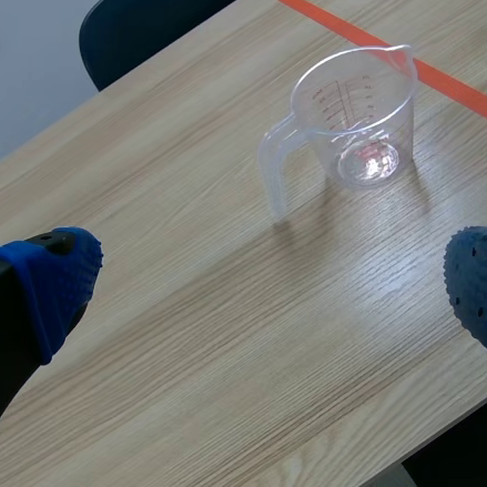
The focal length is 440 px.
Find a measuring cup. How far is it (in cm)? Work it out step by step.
Position in the image: (352, 101)
Opposite edges: (316, 64), (362, 184)
Apparent size = √((362 − 316)² + (184 − 64)²) = 129 px
Real size ≈ 10.4 cm
Distance = focal length × real size / apparent size = 440 × 10.4 / 129 = 35.5 cm
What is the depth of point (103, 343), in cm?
38.4
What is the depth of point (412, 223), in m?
0.338
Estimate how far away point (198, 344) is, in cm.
34.9
